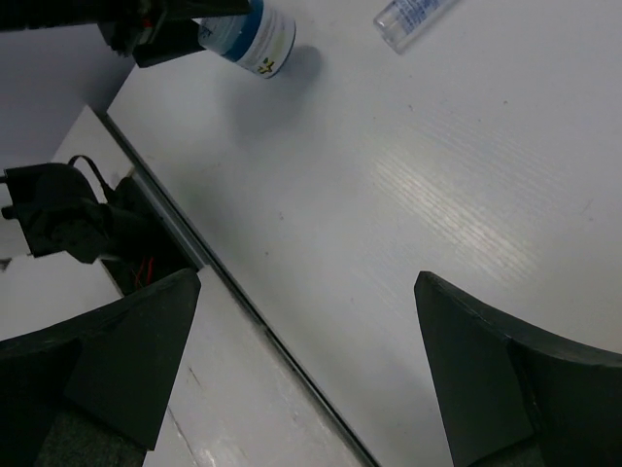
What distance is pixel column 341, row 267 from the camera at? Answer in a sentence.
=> Seen from the camera, pixel column 341, row 267 lies at a depth of 34.2 cm.
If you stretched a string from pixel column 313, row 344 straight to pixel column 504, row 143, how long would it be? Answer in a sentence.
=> The distance separating pixel column 313, row 344 and pixel column 504, row 143 is roughly 23.1 cm.
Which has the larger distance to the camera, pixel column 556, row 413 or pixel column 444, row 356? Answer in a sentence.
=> Given pixel column 556, row 413 and pixel column 444, row 356, the farther one from the lens is pixel column 444, row 356.
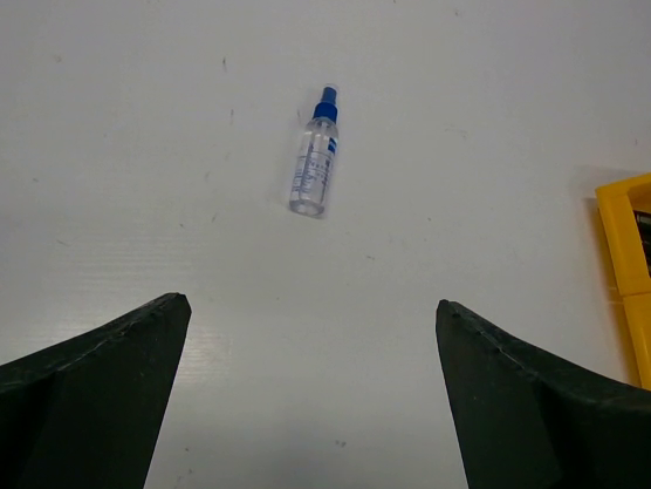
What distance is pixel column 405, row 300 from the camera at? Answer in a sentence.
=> Seen from the camera, pixel column 405, row 300 lies at a depth of 41.8 cm.
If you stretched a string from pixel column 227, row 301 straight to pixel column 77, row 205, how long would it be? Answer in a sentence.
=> The distance separating pixel column 227, row 301 and pixel column 77, row 205 is roughly 14.1 cm.
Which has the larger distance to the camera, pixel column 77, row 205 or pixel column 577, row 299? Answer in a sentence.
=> Given pixel column 77, row 205 and pixel column 577, row 299, the farther one from the lens is pixel column 577, row 299.
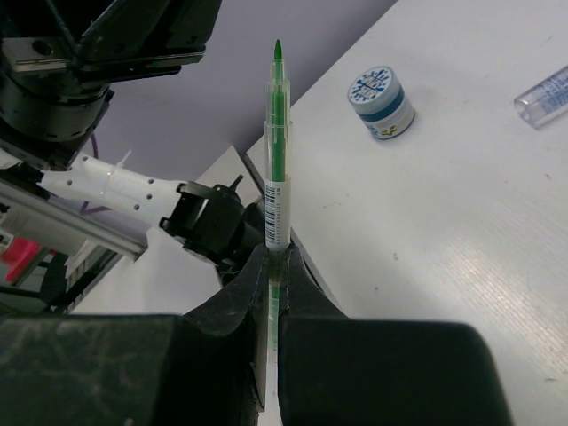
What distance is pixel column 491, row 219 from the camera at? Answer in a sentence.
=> Seen from the camera, pixel column 491, row 219 lies at a depth of 33.4 cm.
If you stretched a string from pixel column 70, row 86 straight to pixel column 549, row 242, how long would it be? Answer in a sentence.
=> The distance separating pixel column 70, row 86 and pixel column 549, row 242 is roughly 36.7 cm.
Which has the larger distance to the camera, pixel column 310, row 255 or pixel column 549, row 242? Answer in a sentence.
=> Given pixel column 310, row 255 and pixel column 549, row 242, the farther one from the lens is pixel column 310, row 255.
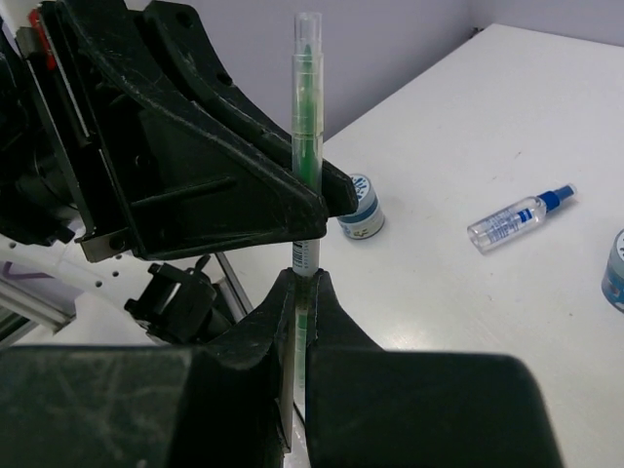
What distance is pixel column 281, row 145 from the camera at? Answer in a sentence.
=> Seen from the camera, pixel column 281, row 145 lies at a depth of 13.7 cm.
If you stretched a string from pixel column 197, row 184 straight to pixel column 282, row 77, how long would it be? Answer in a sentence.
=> The distance separating pixel column 197, row 184 and pixel column 282, row 77 is roughly 59.1 cm.
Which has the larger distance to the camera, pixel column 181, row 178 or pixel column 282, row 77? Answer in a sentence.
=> Given pixel column 181, row 178 and pixel column 282, row 77, the farther one from the lens is pixel column 282, row 77.
